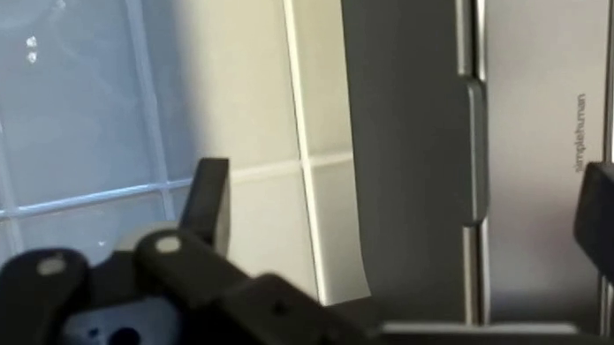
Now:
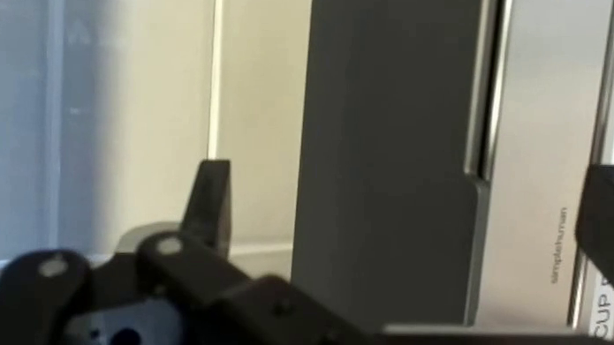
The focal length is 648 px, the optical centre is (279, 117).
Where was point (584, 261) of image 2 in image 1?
out of view
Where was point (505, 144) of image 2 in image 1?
[498, 36]
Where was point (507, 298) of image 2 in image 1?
[524, 190]
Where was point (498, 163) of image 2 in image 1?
[492, 59]
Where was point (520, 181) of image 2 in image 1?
[523, 72]
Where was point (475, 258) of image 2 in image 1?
[478, 156]
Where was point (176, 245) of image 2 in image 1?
on the gripper
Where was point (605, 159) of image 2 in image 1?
out of view
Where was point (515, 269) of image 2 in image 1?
[530, 161]
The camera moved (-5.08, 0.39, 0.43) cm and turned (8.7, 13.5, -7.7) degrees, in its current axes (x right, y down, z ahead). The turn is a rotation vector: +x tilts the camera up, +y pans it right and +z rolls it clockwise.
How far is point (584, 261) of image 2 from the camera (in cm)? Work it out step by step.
Same point in image 1: out of view, so can't triangulate
Depth by eye ≈ 22.1 cm
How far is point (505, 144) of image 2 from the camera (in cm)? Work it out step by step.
Same point in image 1: (498, 36)
Lens distortion: small
Corrected for the turn = (498, 36) rotated by (-8.7, -13.5, 7.7) degrees = (339, 155)
Shift in x = 339 − 505 = -166 px
Pixels from centre = 339 − 279 = 60 px
Depth = (focal length × move right − pixels from centre × move ahead) / shift = (648 × (-5.08) − 60 × 0.43) / (-166) = (-3291.84 − 25.8) / (-166) = -3317.64 / (-166) = 20.0 cm
